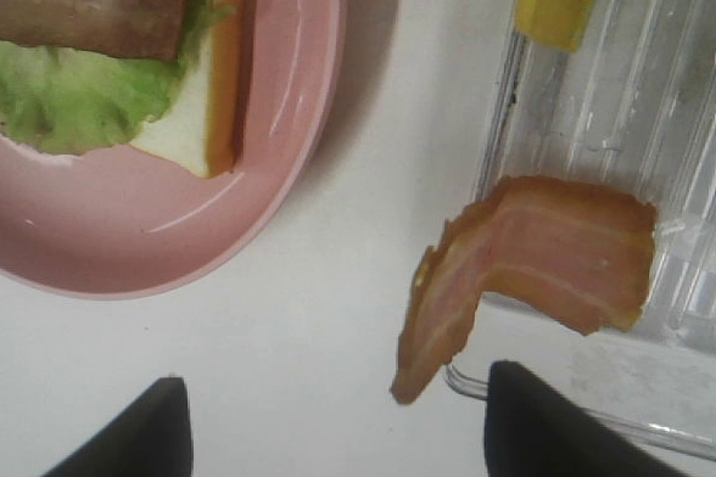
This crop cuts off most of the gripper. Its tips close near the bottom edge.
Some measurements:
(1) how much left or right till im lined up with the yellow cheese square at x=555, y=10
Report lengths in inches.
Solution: right 2.2 in
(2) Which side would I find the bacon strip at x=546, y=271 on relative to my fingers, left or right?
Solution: right
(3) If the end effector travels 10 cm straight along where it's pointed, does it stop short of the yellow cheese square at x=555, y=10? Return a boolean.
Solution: false
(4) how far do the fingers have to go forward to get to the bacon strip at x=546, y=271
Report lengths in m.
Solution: 0.076 m
